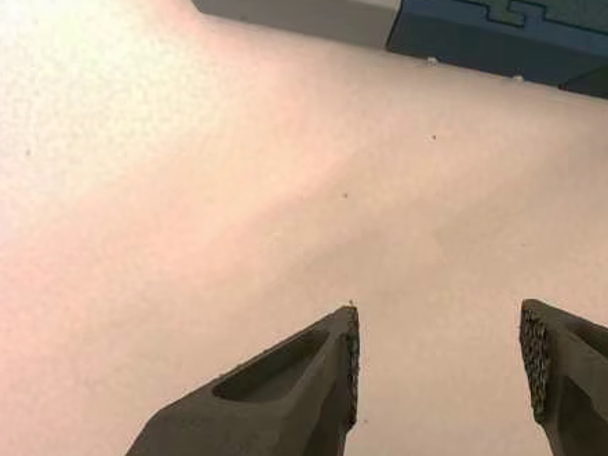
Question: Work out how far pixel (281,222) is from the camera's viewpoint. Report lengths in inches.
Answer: 13.6 in

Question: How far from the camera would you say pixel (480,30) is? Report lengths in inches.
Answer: 9.9 in

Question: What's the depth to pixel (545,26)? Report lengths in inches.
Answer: 9.7 in

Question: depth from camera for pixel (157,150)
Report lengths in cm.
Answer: 34.4 cm

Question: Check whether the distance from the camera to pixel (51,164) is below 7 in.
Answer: no

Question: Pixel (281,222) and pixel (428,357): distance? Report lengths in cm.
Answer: 11.6 cm

